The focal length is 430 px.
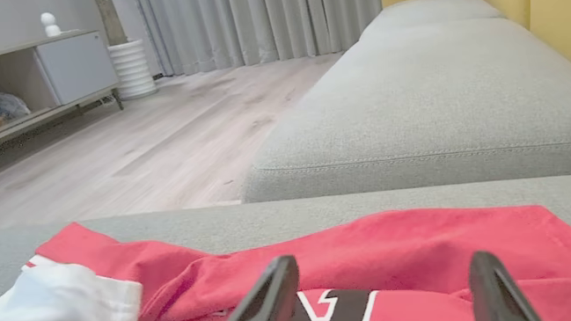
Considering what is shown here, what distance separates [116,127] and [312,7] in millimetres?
1737

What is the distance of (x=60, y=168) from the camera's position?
2.136 m

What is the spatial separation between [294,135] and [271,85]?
88.30 inches

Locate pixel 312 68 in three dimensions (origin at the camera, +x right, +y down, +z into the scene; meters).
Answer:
(0.201, -0.629, 3.157)

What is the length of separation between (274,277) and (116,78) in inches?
125.27

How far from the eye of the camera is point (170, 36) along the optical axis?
3944mm

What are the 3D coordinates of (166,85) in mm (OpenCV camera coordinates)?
(-869, -545, 3673)

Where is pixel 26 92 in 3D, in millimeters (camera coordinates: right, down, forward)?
(-1337, -336, 2668)

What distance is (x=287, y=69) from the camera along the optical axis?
129.13 inches

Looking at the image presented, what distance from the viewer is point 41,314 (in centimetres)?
20.1

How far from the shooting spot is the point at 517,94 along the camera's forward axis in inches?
22.81

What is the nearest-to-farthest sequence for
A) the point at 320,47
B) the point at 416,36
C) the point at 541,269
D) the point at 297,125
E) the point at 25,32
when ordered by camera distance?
the point at 541,269, the point at 297,125, the point at 416,36, the point at 25,32, the point at 320,47

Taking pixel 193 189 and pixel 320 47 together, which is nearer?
pixel 193 189

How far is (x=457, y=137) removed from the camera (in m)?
0.527

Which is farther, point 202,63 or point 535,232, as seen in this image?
point 202,63

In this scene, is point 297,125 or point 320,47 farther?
point 320,47

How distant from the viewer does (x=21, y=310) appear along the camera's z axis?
20.8cm

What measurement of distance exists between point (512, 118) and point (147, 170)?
60.96 inches

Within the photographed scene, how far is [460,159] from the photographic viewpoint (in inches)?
20.16

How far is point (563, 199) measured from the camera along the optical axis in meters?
0.286

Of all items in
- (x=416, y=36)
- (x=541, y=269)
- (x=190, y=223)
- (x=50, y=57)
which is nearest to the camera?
(x=541, y=269)

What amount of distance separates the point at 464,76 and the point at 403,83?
10.0 cm

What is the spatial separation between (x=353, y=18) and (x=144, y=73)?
154.5 centimetres
